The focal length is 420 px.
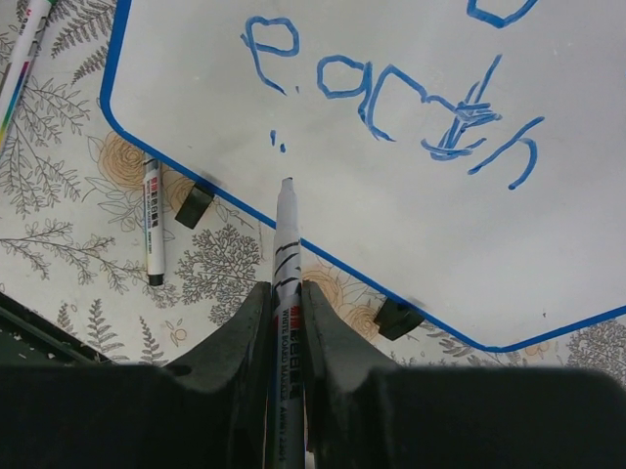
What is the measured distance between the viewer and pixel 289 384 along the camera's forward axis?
0.108 meters

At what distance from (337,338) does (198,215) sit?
0.169 meters

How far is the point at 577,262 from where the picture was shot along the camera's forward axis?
22.5cm

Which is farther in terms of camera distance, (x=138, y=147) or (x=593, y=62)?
(x=138, y=147)

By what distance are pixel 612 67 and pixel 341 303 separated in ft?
0.644

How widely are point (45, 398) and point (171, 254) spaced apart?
24.4cm

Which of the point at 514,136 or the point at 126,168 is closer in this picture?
the point at 514,136

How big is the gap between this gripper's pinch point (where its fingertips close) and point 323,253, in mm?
120

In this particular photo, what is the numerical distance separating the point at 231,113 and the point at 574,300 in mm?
216

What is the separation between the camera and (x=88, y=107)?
0.806 ft

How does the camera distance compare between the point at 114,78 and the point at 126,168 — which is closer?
the point at 114,78

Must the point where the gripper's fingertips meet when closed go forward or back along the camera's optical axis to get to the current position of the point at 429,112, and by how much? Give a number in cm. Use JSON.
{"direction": "forward", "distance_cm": 3.1}

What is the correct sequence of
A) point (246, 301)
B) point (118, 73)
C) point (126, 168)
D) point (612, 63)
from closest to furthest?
point (246, 301) → point (612, 63) → point (118, 73) → point (126, 168)

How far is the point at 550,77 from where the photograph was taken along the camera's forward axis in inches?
6.26

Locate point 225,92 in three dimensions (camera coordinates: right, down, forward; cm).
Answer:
(-4.1, -6.6, 19.3)

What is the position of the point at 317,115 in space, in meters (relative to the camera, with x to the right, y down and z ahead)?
(0.002, -0.054, 0.193)

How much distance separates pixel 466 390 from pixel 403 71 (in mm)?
157

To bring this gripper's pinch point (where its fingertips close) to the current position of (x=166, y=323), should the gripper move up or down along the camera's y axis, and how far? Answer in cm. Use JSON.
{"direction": "down", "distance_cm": 3.8}

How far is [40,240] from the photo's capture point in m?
0.246

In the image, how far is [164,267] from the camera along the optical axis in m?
0.259

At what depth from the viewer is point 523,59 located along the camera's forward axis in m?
0.156

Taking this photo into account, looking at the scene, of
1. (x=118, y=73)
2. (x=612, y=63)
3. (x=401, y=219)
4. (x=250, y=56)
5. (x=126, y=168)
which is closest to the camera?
(x=612, y=63)

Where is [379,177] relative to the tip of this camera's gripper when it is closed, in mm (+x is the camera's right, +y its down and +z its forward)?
(42, -48, 63)

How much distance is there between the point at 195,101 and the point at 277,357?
139mm

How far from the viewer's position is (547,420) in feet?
0.106

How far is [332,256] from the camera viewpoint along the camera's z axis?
26.7cm

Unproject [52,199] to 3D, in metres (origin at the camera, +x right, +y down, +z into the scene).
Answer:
(-0.158, -0.021, 0.246)
